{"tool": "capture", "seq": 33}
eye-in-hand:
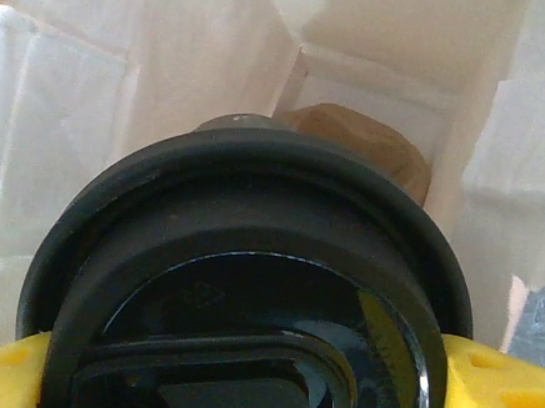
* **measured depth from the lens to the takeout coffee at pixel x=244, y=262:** 78 mm
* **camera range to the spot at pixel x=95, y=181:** 87 mm
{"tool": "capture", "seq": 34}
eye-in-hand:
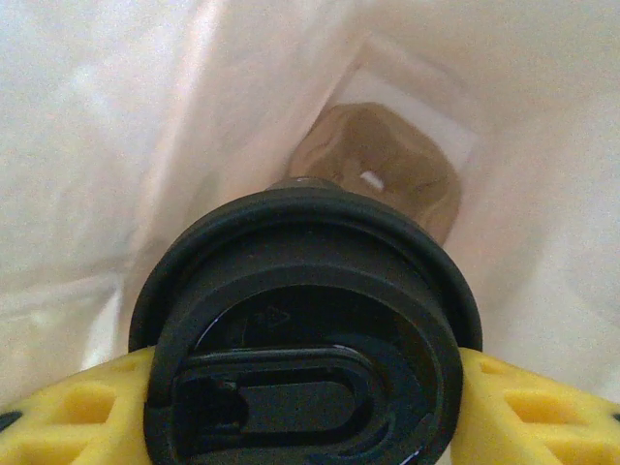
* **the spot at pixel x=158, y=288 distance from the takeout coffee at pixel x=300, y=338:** 36 mm
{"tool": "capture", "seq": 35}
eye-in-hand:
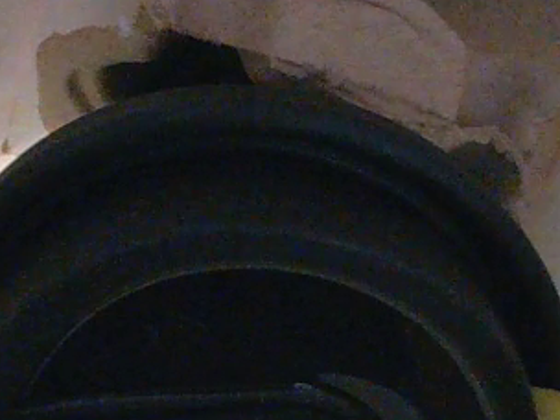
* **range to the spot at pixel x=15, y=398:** 75 mm
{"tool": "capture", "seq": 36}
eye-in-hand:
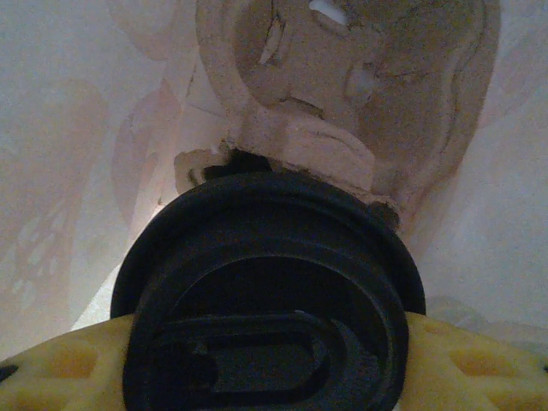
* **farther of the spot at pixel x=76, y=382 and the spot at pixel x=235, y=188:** the spot at pixel x=235, y=188
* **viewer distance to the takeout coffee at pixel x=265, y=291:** 77 mm
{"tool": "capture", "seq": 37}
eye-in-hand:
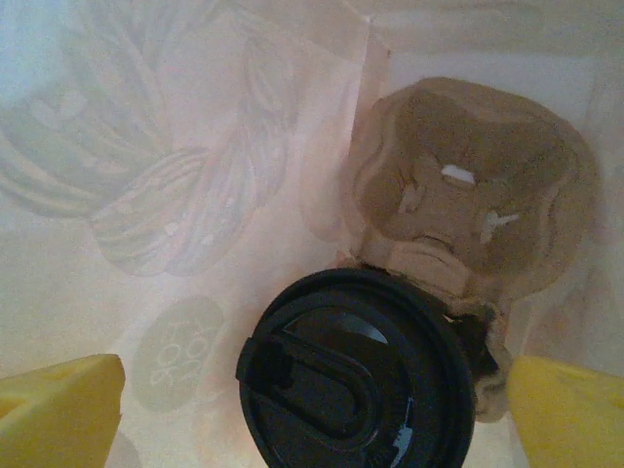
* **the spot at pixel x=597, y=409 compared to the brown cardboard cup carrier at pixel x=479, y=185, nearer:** the spot at pixel x=597, y=409
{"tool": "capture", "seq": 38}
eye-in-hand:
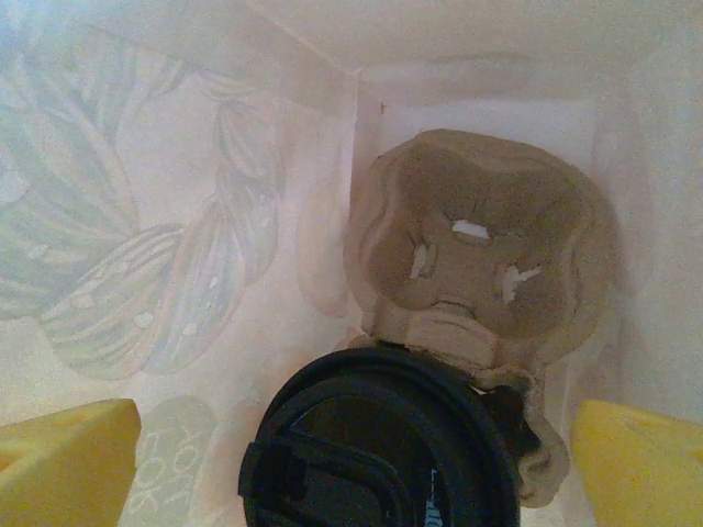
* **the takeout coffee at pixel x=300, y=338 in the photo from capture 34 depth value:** 82 mm
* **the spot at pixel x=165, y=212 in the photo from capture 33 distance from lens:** 79 mm
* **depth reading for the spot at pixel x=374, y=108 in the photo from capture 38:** 266 mm
